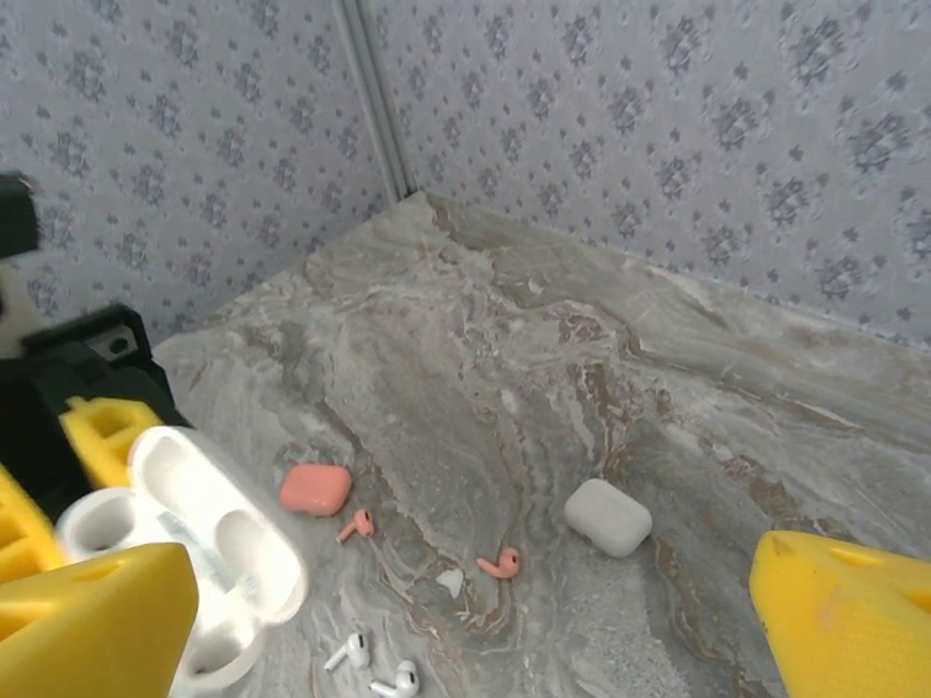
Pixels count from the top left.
Suppose you trimmed away the left half of the picture. Would most of the open case seen at [205, 553] remain?
(A) no (B) yes
Answer: (A)
In photo terms, if a rope tied to the salmon-orange closed case seen at [316, 490] is pulled leftwards, does the salmon-orange closed case seen at [316, 490] move away from the centre or toward the centre?
(A) away from the centre (B) toward the centre
Answer: (A)
